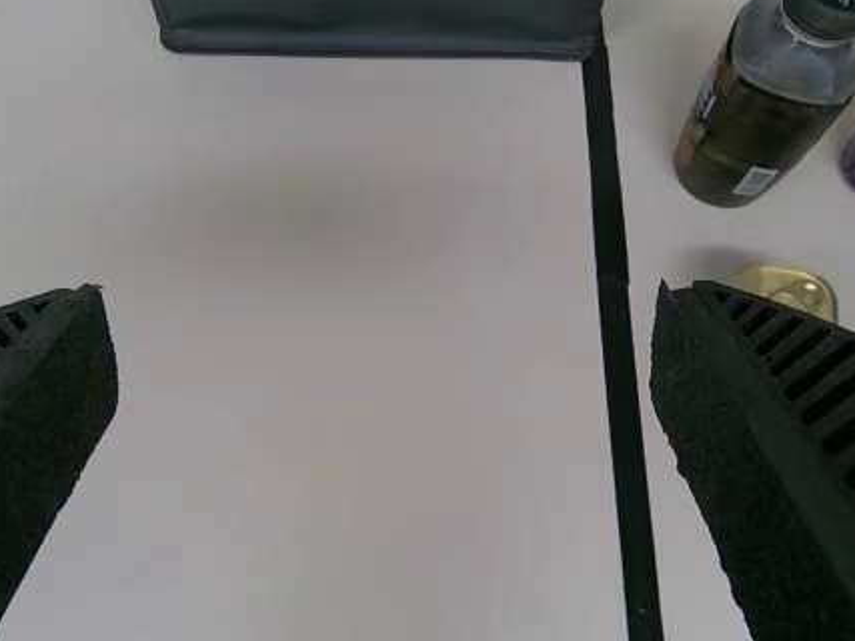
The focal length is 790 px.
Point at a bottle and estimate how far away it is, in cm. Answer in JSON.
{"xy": [787, 71], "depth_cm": 38.5}
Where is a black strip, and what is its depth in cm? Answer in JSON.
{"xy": [601, 127], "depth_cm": 52.3}
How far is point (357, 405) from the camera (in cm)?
44.3
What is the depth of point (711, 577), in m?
0.408
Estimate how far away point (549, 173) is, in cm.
50.8
